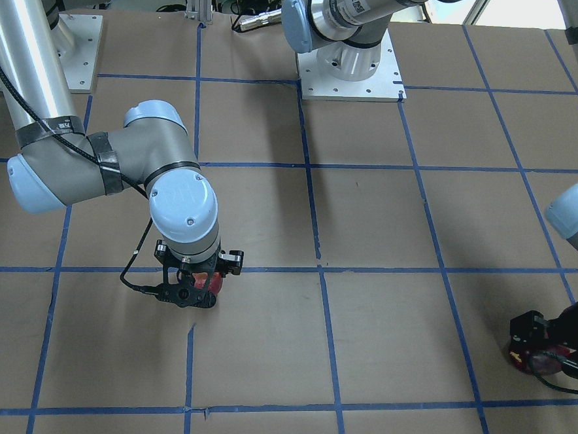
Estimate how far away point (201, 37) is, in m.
1.16
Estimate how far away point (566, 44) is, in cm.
122.1
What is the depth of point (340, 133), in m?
1.03
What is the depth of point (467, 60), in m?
1.16
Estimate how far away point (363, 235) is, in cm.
90.5
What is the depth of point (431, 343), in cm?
80.4
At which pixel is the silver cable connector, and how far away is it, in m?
(259, 20), 1.171 m
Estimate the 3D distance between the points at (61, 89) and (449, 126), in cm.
87.0
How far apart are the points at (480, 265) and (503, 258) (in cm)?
5.6
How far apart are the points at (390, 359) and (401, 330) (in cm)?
5.9
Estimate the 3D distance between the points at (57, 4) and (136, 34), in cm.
24.4
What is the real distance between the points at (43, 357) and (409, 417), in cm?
61.3
